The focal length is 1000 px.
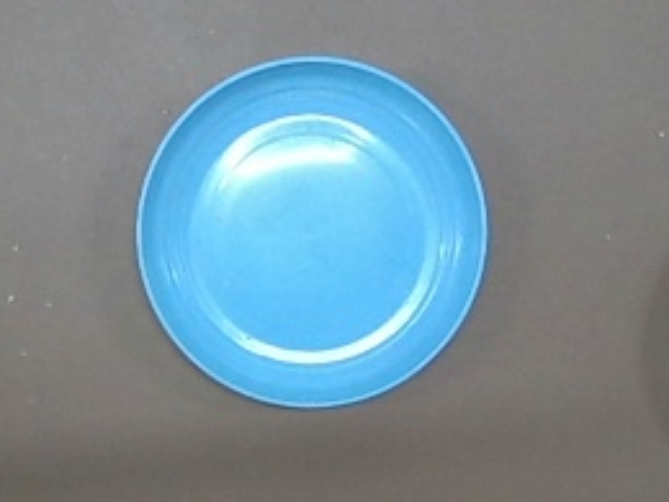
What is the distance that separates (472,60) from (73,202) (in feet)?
0.813

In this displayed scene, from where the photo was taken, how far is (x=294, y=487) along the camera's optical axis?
59.9 centimetres

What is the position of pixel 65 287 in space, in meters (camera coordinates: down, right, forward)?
(0.022, -0.160, 0.581)

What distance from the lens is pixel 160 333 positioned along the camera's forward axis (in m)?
0.588

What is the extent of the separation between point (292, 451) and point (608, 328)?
20.3 centimetres

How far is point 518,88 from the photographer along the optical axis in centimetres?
60.6

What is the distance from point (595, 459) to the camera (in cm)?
61.8

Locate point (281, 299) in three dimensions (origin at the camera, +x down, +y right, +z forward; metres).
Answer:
(0.029, -0.032, 0.588)

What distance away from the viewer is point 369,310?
59.3 centimetres

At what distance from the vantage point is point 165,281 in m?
0.570

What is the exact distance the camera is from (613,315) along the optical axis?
2.021ft

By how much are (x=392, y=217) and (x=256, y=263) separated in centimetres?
8.4

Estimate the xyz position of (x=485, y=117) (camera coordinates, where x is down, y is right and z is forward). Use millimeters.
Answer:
(-77, 86, 605)

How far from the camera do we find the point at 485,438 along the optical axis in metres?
0.610

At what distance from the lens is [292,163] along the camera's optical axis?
1.918 ft

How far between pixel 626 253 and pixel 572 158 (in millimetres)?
65

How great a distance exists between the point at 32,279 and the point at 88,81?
4.77 inches

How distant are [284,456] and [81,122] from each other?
0.233 metres

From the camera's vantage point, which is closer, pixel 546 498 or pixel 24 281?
pixel 24 281
